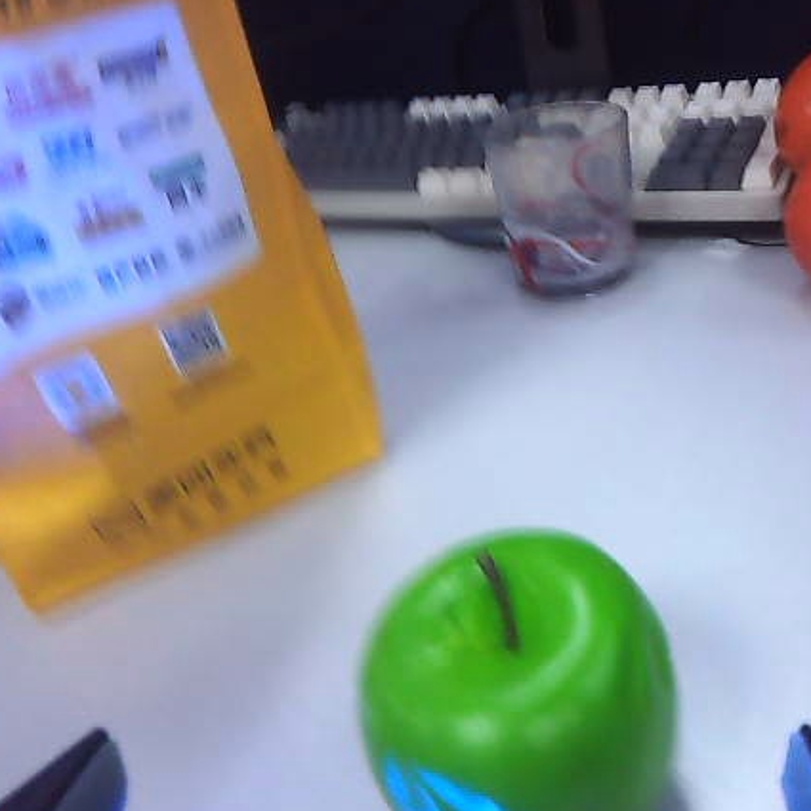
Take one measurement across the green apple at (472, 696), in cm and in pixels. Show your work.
Actual size ≈ 7.4 cm
Edges: (359, 696), (676, 696)
Apparent size = 676 − 359 = 317 px
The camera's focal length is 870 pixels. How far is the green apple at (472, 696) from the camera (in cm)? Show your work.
Depth = focal length × actual size / apparent size = 870 × 7.4 / 317 = 20.3 cm
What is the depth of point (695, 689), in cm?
26.4
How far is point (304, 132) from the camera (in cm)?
70.0
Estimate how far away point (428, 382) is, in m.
0.441
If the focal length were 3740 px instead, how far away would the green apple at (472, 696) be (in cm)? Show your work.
Depth = focal length × actual size / apparent size = 3740 × 7.4 / 317 = 87.3 cm
